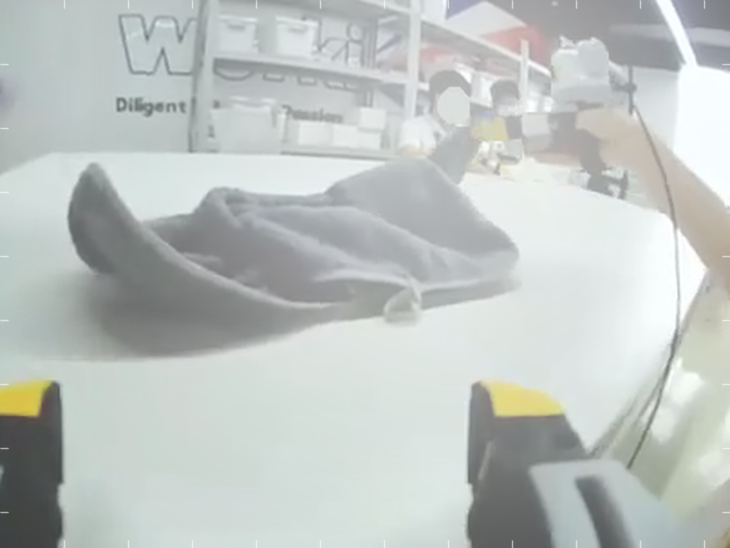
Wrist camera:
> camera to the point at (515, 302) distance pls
33.8 cm
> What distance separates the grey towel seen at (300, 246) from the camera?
26.7 cm
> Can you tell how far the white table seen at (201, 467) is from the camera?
13.3 cm
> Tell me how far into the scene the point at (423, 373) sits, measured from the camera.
22.7 cm
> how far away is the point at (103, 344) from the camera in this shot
18.5 cm
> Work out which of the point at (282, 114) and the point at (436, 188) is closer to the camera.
the point at (436, 188)
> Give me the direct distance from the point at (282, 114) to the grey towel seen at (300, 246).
239.4 cm
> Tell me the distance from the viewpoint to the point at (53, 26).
146.0 cm
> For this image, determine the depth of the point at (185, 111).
232.5 cm
